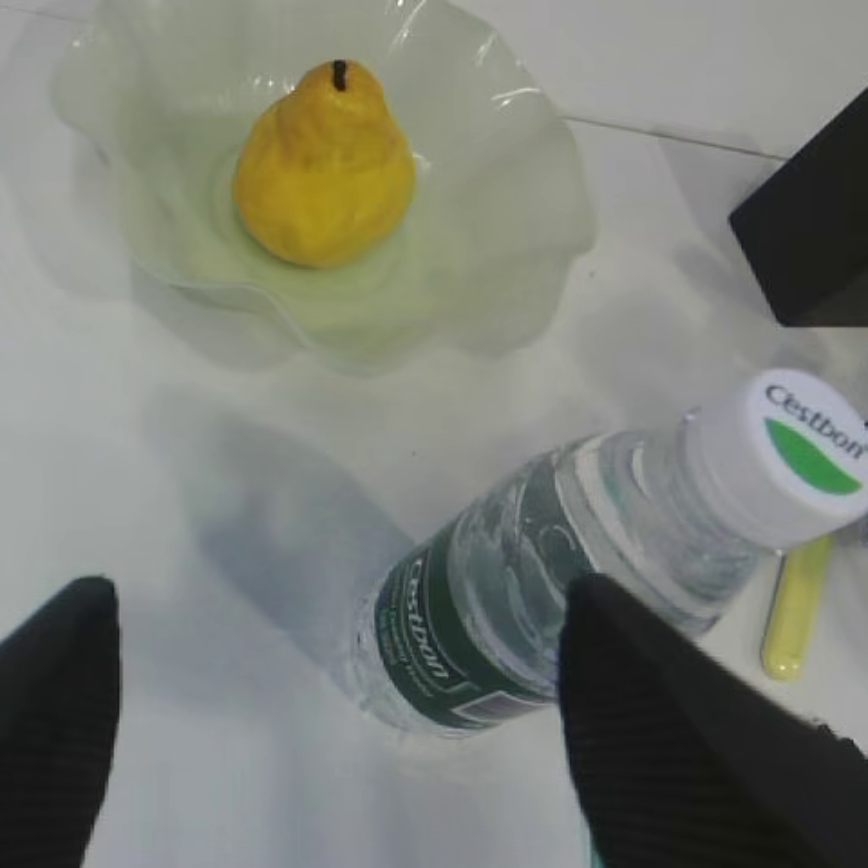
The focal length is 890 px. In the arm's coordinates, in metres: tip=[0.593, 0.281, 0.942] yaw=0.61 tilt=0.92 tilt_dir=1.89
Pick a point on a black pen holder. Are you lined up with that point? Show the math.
Black pen holder: pixel (843, 228)
Where the gripper would land if lowered straight down: (121, 779)
Error right in the picture ≈ 0.304 m
Error up in the picture ≈ 0.254 m
Picture right, in the arm's axes = (cos(yaw), sin(yaw)) = (cos(0.61), sin(0.61)) = (0.820, 0.573)
Picture up, in the arm's axes = (-sin(yaw), cos(yaw)) = (-0.573, 0.820)
Move = error right × picture right + error up × picture up = 0.304 × (0.820, 0.573) + 0.254 × (-0.573, 0.820) = (0.104, 0.382) m
New position = tip + move = (0.593, 0.281) + (0.104, 0.382) = (0.697, 0.663) m
Distance to move = √(0.104² + 0.382²) = 0.396 m
Lined up (within 0.02 m)? 0.396 ≥ 0.02, so no
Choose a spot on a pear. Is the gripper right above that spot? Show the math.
Pear: pixel (322, 169)
Where the gripper would land if lowered straight down: (121, 779)
Error right in the picture ≈ 0.039 m
Error up in the picture ≈ 0.204 m
Picture right, in the arm's axes = (cos(yaw), sin(yaw)) = (cos(0.61), sin(0.61)) = (0.820, 0.573)
Picture up, in the arm's axes = (-sin(yaw), cos(yaw)) = (-0.573, 0.820)
Move = error right × picture right + error up × picture up = 0.039 × (0.820, 0.573) + 0.204 × (-0.573, 0.820) = (-0.085, 0.190) m
New position = tip + move = (0.593, 0.281) + (-0.085, 0.190) = (0.508, 0.471) m
Distance to move = √((-0.085)² + 0.190²) = 0.208 m
Lined up (within 0.02 m)? 0.208 ≥ 0.02, so no
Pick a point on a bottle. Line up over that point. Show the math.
Bottle: pixel (597, 543)
Where the gripper would land if lowered straight down: (121, 779)
Error right in the picture ≈ 0.077 m
Error up in the picture ≈ 0.039 m
Picture right, in the arm's axes = (cos(yaw), sin(yaw)) = (cos(0.61), sin(0.61)) = (0.820, 0.573)
Picture up, in the arm's axes = (-sin(yaw), cos(yaw)) = (-0.573, 0.820)
Move = error right × picture right + error up × picture up = 0.077 × (0.820, 0.573) + 0.039 × (-0.573, 0.820) = (0.041, 0.076) m
New position = tip + move = (0.593, 0.281) + (0.041, 0.076) = (0.634, 0.357) m
Distance to move = √(0.041² + 0.076²) = 0.086 m
Already lined up (within 0.02 m)? 0.086 ≥ 0.02, so no
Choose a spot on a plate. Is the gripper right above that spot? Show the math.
Plate: pixel (523, 217)
Where the gripper would land if lowered straight down: (121, 779)
Error right in the picture ≈ 0.144 m
Error up in the picture ≈ 0.234 m
Picture right, in the arm's axes = (cos(yaw), sin(yaw)) = (cos(0.61), sin(0.61)) = (0.820, 0.573)
Picture up, in the arm's axes = (-sin(yaw), cos(yaw)) = (-0.573, 0.820)
Move = error right × picture right + error up × picture up = 0.144 × (0.820, 0.573) + 0.234 × (-0.573, 0.820) = (-0.016, 0.274) m
New position = tip + move = (0.593, 0.281) + (-0.016, 0.274) = (0.577, 0.555) m
Distance to move = √((-0.016)² + 0.274²) = 0.274 m
Lined up (within 0.02 m)? 0.274 ≥ 0.02, so no
